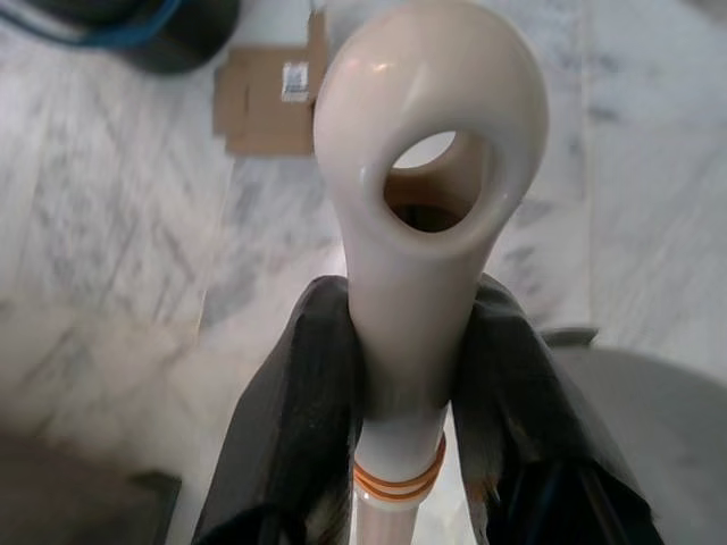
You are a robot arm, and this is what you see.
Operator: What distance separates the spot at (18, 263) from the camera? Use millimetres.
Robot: 723
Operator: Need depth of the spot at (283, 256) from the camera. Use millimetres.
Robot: 668
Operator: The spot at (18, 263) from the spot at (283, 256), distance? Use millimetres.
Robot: 436
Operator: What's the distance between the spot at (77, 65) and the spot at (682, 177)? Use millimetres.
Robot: 904
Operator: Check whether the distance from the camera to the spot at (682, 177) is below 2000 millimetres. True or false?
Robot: true
